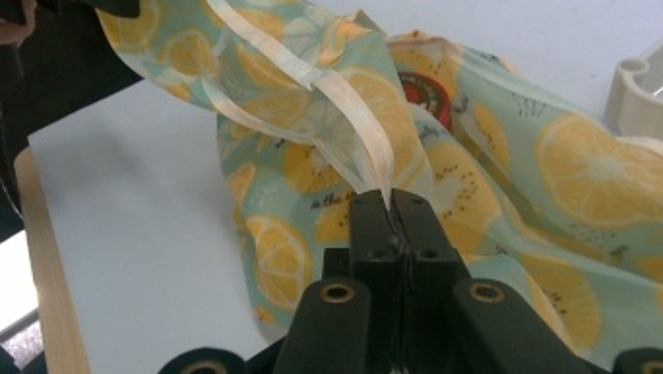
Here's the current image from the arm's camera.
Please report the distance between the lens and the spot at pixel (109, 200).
Roughly 334 millimeters from the viewpoint.
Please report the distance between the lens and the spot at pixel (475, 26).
Roughly 382 millimeters from the viewpoint.
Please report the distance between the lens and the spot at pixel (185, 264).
Roughly 270 millimeters from the viewpoint.
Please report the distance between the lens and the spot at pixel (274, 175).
Roughly 215 millimeters from the viewpoint.
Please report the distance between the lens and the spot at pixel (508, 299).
Roughly 67 millimeters from the viewpoint.
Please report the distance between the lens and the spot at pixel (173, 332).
Roughly 237 millimeters from the viewpoint.
